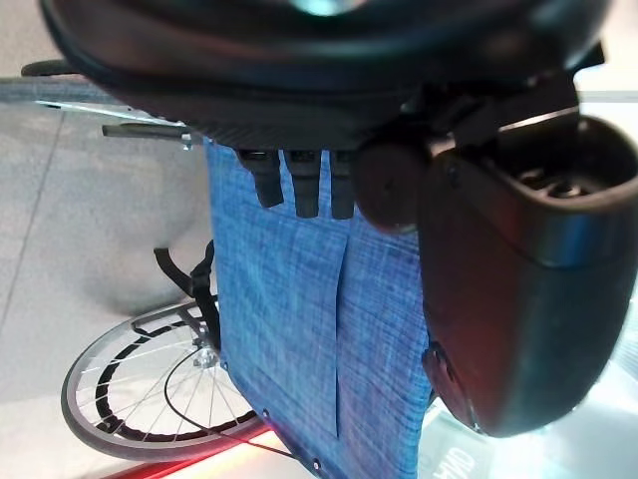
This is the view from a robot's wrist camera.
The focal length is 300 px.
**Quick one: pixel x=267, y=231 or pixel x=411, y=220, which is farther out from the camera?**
pixel x=267, y=231

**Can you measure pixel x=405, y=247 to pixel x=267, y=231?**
approx. 0.178 metres

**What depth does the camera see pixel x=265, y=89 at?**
approx. 0.052 metres

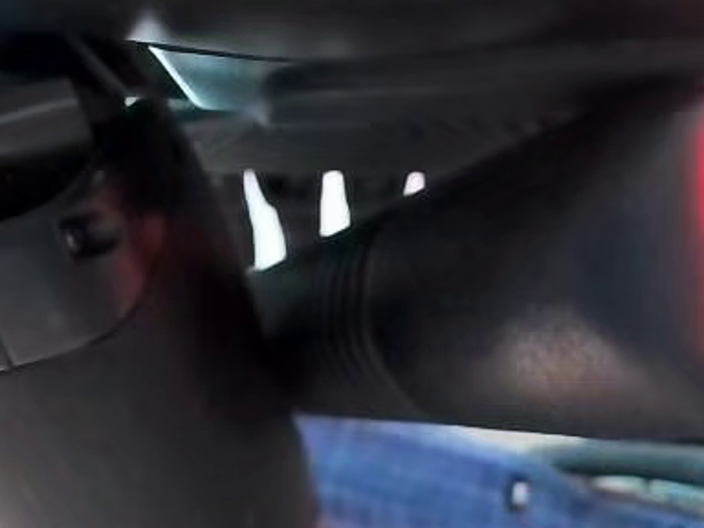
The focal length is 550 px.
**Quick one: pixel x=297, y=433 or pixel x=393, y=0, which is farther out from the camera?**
pixel x=297, y=433

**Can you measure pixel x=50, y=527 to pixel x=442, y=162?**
approx. 0.066 metres

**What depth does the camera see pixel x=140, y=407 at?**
approx. 0.055 metres

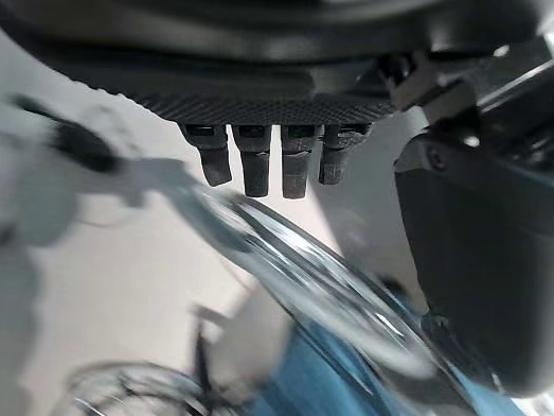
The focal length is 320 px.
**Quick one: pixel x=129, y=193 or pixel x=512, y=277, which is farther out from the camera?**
pixel x=129, y=193

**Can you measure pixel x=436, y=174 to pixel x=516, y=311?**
approx. 0.032 metres

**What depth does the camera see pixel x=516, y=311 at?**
approx. 0.062 metres

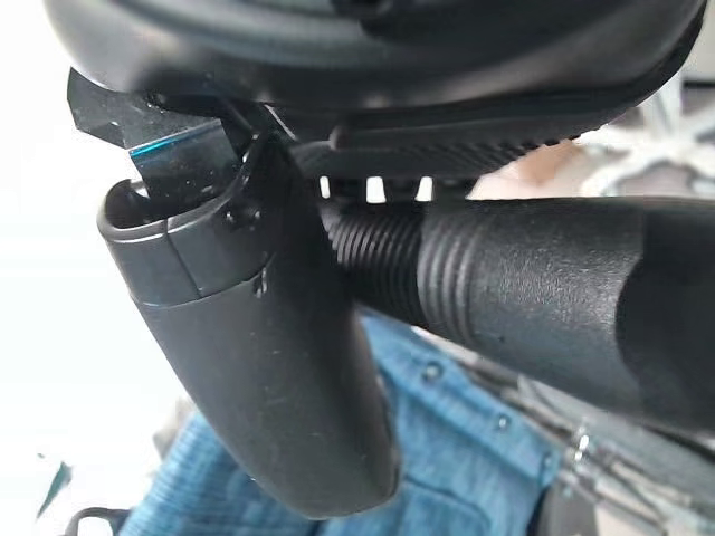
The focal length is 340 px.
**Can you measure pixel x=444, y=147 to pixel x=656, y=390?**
approx. 0.049 metres

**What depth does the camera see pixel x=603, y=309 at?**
approx. 0.047 metres

